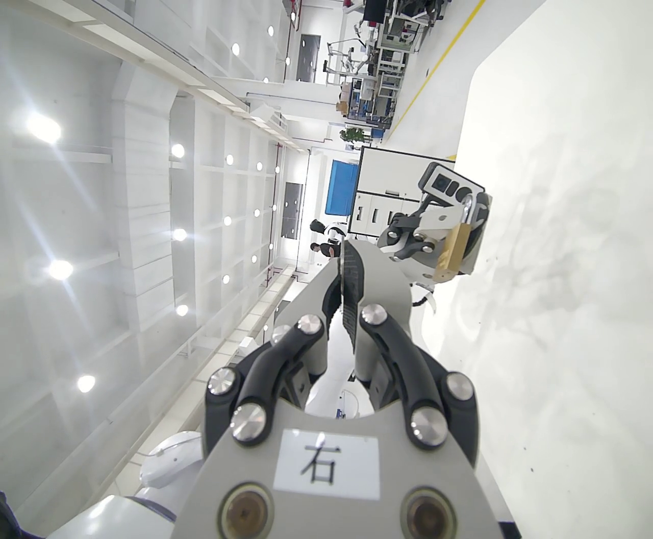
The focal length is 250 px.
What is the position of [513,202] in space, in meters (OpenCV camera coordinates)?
(0.245, -0.073, 0.316)

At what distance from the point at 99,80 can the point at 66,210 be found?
5.014 ft

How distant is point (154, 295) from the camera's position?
3532mm

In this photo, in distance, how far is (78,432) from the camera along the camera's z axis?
8.562 ft

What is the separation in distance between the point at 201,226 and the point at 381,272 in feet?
15.586

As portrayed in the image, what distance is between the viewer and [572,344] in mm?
208

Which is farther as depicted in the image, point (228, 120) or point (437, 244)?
point (228, 120)

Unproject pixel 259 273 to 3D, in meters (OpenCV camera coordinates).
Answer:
(-1.751, 0.396, 6.302)

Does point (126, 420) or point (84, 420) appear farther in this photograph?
point (126, 420)

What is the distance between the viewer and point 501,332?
312 millimetres

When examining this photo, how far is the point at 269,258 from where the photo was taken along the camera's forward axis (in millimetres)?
6550

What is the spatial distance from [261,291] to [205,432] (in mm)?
6627

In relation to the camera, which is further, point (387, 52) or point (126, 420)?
point (387, 52)

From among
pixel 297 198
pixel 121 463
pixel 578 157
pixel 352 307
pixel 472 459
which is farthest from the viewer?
pixel 297 198

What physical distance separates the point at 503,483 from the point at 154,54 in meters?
4.080

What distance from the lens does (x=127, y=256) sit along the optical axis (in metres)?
3.103

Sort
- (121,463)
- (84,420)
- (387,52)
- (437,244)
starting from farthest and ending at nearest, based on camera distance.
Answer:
(387,52), (121,463), (84,420), (437,244)

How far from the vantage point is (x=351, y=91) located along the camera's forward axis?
493.7cm

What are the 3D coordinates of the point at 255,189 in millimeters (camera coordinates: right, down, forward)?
(-1710, -1623, 5774)

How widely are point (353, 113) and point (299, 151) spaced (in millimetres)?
1741

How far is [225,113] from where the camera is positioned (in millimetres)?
4293

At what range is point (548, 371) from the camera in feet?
0.755

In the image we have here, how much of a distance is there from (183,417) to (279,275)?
11.861ft
